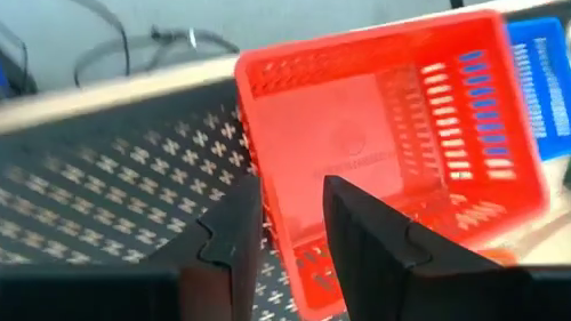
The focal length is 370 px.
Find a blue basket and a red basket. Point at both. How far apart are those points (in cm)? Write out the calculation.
Blue basket: pixel (546, 75), depth ≈ 42.1 cm
Red basket: pixel (384, 105), depth ≈ 23.6 cm
Difference in the image plane ≈ 25.4 cm
Depth difference = 42.1 - 23.6 = 18.5 cm
Straight-line distance = sqrt(difference in the image plane^2 + depth difference^2) = sqrt(25.4^2 + 18.5^2) = 31.4 cm
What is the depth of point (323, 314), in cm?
15.0
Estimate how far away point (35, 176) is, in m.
0.285
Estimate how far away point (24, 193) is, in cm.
28.1
